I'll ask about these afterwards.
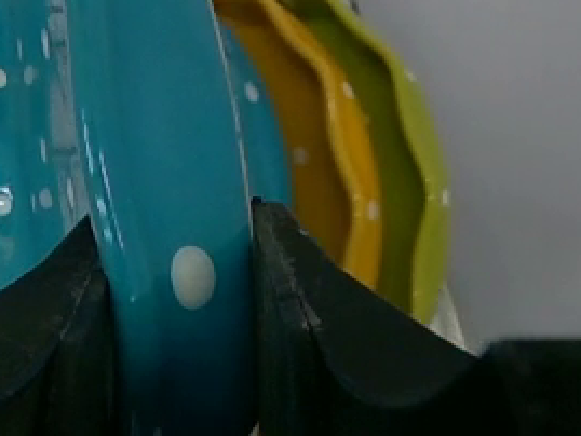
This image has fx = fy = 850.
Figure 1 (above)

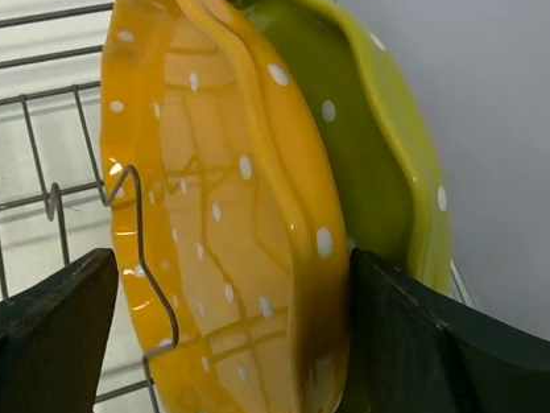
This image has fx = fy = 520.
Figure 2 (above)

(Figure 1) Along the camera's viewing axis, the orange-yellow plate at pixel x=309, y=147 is 30 cm out.
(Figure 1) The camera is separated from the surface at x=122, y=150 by 11 cm.
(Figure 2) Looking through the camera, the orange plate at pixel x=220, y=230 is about 18 cm away.
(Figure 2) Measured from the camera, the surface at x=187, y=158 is 18 cm away.
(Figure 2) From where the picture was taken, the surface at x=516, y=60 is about 30 cm away.
